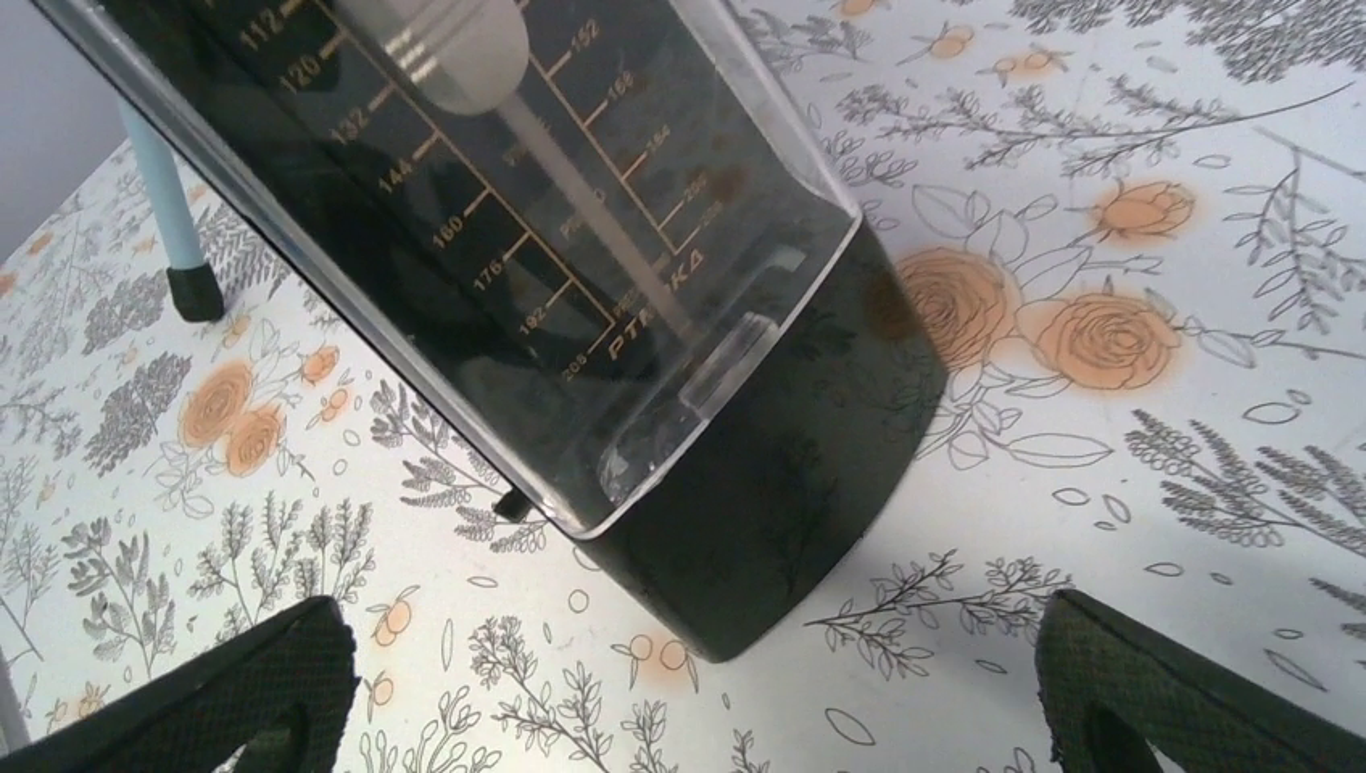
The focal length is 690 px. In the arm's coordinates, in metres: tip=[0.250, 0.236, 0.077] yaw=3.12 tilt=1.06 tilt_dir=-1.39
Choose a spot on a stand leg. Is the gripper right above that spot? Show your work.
Stand leg: at (197, 293)
Going straight down, the gripper lands at: (815, 712)
Error right in the picture ≈ -0.265 m
Error up in the picture ≈ 0.185 m
Picture right, in the arm's axes = (cos(yaw), sin(yaw)) = (cos(3.12), sin(3.12)) = (-1.000, 0.022)
Picture up, in the arm's axes = (-sin(yaw), cos(yaw)) = (-0.022, -1.000)
Move = error right × picture right + error up × picture up = -0.265 × (-1.000, 0.022) + 0.185 × (-0.022, -1.000) = (0.261, -0.191) m
Goal = tip + move = (0.250, 0.236) + (0.261, -0.191) = (0.511, 0.045) m
Distance to move = √(0.261² + (-0.191)²) = 0.323 m
Lined up (within 0.02 m)? 0.323 ≥ 0.02, so no
